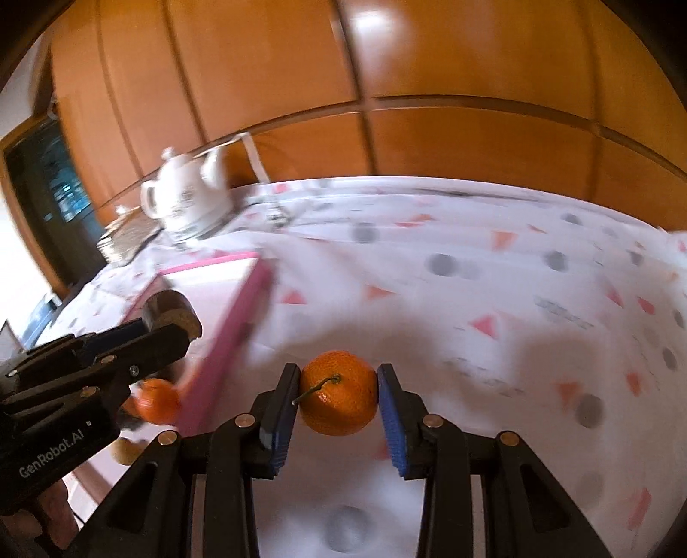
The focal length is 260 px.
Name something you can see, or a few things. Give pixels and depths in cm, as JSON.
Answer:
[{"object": "orange", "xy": [338, 398], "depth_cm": 10.6}, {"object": "tablecloth", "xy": [494, 275], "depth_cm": 23.7}, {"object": "box", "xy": [234, 309], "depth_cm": 23.0}]

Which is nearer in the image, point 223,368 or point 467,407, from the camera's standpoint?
point 467,407

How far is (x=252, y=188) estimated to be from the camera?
49.5 centimetres

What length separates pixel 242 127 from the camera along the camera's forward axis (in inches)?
16.92

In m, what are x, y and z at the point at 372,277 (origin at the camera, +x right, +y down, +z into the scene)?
(0.035, -0.022, 0.269)

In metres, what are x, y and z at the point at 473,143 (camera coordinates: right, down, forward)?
(0.208, -0.237, 0.311)

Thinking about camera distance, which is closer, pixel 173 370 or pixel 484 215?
pixel 173 370

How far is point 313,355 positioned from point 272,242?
0.183 meters

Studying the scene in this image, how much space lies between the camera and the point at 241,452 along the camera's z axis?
0.216 feet

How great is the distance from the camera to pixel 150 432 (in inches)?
6.63

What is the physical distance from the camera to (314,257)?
310 millimetres

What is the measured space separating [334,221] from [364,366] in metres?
0.282

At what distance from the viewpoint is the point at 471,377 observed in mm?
171

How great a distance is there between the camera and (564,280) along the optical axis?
205 mm

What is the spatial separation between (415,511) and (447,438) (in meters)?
0.092

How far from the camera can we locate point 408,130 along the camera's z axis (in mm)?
342

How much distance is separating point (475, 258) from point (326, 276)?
0.165 metres

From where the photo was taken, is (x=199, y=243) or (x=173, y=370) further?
(x=199, y=243)
